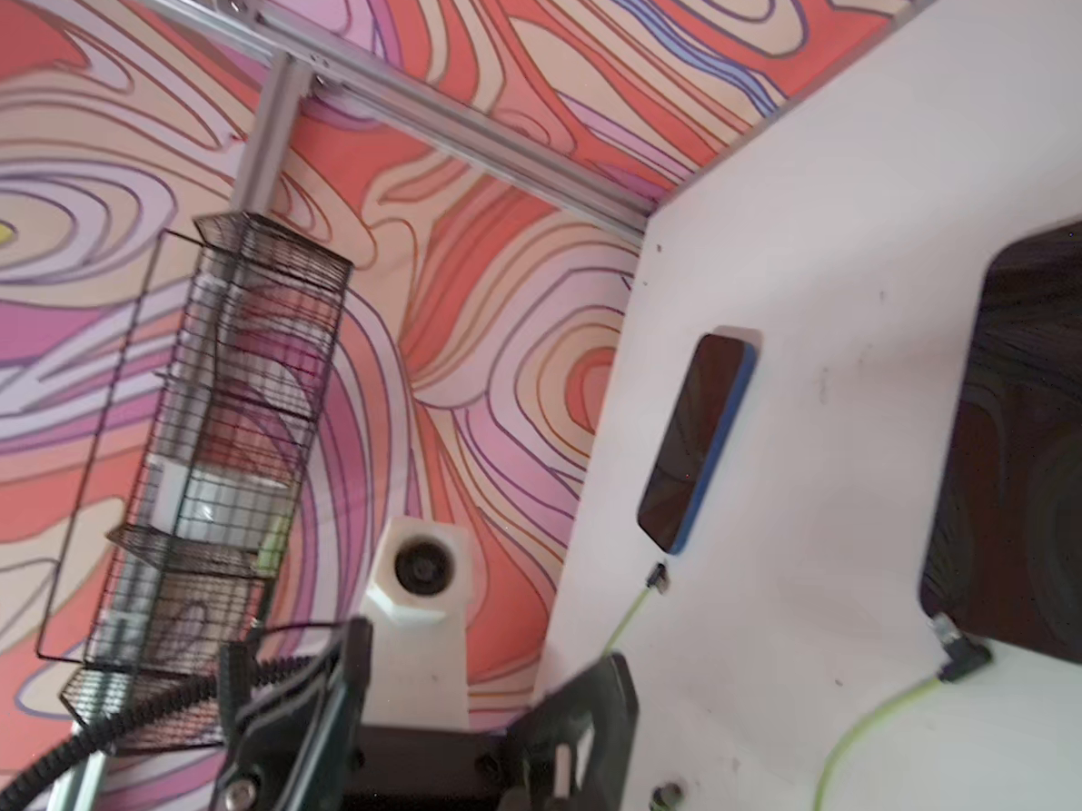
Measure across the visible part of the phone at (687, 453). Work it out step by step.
Actual size ≈ 14.9 cm
Edges: (654, 541), (732, 337)
Size in pixels = √((732 - 654)² + (541 - 337)²) = 218 px
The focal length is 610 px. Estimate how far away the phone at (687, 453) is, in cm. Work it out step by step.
Distance = focal length × actual size / size in pixels = 610 × 14.9 / 218 = 41.7 cm
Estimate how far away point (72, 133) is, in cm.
53.4
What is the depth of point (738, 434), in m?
0.411
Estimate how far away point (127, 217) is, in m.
0.548
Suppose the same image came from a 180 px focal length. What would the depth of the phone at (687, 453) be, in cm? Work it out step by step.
Distance = focal length × actual size / size in pixels = 180 × 14.9 / 218 = 12.3 cm
